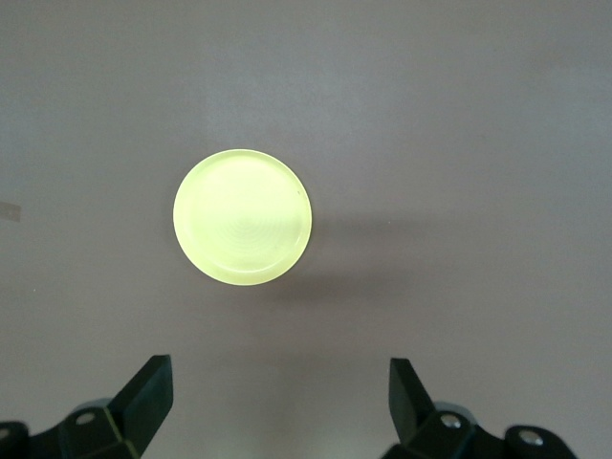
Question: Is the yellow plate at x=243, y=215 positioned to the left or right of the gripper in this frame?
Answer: left

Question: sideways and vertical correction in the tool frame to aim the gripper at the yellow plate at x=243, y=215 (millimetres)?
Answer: left by 75 millimetres, up by 40 millimetres

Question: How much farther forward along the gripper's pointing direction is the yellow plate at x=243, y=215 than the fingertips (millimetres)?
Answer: 354 millimetres

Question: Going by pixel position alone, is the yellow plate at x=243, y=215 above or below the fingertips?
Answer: above

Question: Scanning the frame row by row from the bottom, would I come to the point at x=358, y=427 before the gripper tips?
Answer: yes

